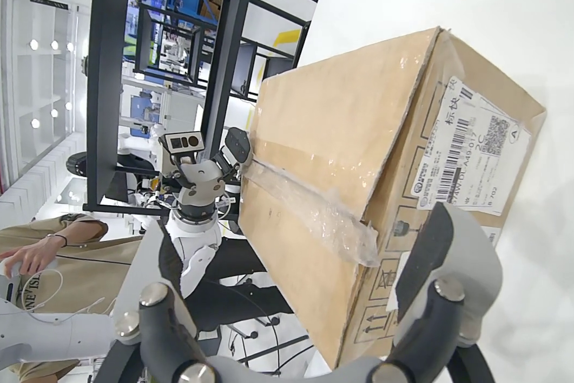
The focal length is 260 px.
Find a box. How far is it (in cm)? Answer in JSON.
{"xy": [360, 139], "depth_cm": 18.4}
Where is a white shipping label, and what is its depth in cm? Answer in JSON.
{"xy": [476, 149], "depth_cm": 18.4}
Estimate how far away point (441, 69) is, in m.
0.150
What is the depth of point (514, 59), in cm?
24.0
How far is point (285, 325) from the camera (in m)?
1.642
